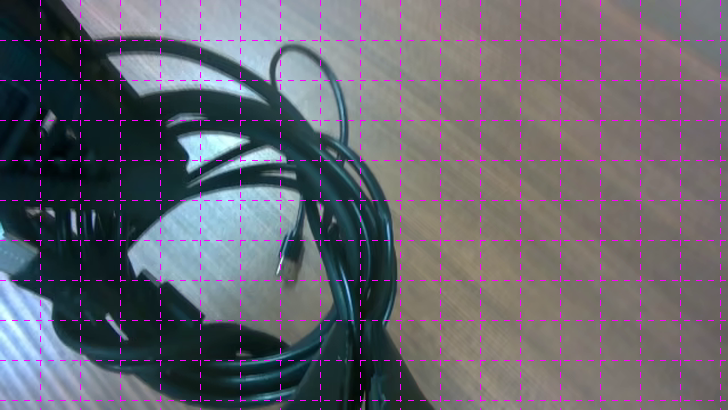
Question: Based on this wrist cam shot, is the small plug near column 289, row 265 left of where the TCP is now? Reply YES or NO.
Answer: YES

